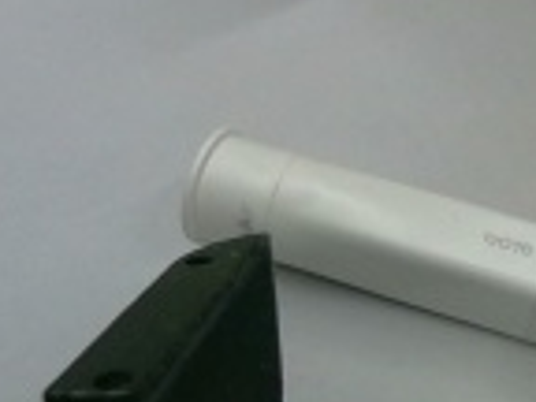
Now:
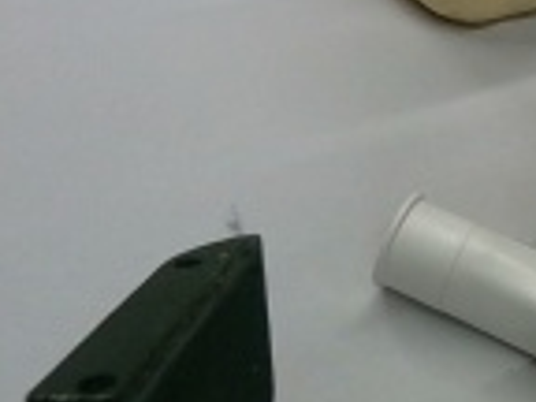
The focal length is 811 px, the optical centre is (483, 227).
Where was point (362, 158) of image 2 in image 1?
[185, 89]
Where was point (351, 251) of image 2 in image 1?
[171, 202]
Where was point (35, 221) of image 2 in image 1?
out of view
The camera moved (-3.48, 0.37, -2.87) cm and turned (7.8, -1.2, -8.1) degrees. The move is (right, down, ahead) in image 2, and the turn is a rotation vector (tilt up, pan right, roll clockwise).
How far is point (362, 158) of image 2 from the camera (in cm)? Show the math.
Same point in image 1: (185, 89)
Lens distortion: small
Without the rotation = (185, 89) rotated by (-7.8, 1.2, 8.1) degrees = (223, 163)
Parallax in x = 223 - 362 = -139 px
Pixels from centre = 223 - 483 = -260 px
Depth = (focal length · move right - pixels from centre · move ahead) / parallax = (811 · (-3.48) - (-260) · (-2.87)) / (-139) = (-2822.28 - 746.2) / (-139) = -3568.48 / (-139) = 25.7 cm
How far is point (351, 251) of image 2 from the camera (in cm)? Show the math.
Same point in image 1: (171, 202)
Lens distortion: small
Without the rotation = (171, 202) rotated by (-7.8, 1.2, 8.1) degrees = (189, 270)
Parallax in x = 189 - 351 = -162 px
Pixels from centre = 189 - 483 = -294 px
Depth = (focal length · move right - pixels from centre · move ahead) / parallax = (811 · (-3.48) - (-294) · (-2.87)) / (-162) = (-2822.28 - 843.78) / (-162) = -3666.06 / (-162) = 22.6 cm
